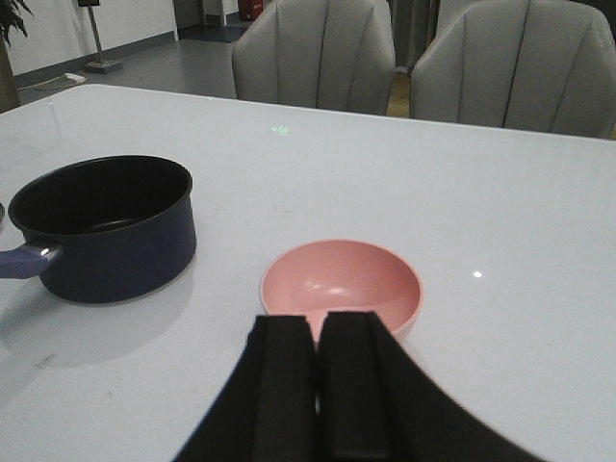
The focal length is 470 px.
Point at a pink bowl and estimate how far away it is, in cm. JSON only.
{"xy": [320, 278], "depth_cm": 45.1}
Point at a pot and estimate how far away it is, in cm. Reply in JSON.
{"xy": [101, 241], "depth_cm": 41.4}
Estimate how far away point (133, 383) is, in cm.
38.0
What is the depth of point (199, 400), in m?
0.365
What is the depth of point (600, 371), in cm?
38.5
